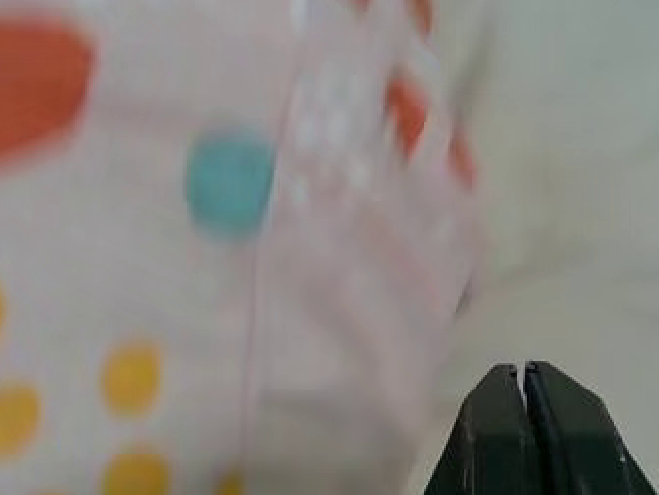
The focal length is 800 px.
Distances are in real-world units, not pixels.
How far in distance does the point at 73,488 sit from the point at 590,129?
1.016ft

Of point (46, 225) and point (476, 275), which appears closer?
point (46, 225)

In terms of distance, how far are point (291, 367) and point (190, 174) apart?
54mm

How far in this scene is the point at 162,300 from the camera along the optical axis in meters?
0.189

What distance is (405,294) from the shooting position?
23.2 centimetres

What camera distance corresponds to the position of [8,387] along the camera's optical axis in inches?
6.81

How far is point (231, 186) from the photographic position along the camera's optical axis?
20.8 centimetres

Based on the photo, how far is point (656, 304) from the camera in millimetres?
331

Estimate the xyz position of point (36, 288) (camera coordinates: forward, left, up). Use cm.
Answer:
(18.3, 6.3, -0.9)

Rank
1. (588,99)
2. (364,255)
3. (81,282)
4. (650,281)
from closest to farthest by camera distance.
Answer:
(81,282) < (364,255) < (650,281) < (588,99)

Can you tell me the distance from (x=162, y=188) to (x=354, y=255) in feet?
0.171

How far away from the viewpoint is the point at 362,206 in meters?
0.224

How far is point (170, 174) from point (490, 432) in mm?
139

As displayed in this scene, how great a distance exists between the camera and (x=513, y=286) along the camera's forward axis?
0.344 meters

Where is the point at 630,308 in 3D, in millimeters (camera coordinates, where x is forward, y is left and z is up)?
(331, -130, -26)

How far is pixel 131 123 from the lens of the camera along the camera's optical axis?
0.680 feet

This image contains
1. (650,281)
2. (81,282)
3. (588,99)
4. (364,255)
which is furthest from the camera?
(588,99)

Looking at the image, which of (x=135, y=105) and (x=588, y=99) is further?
(x=588, y=99)

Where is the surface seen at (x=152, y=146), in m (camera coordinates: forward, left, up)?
(0.206, 0.043, 0.025)

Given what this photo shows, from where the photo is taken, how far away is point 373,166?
9.12 inches

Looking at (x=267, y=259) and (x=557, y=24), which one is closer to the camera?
(x=267, y=259)

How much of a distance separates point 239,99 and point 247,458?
94 millimetres
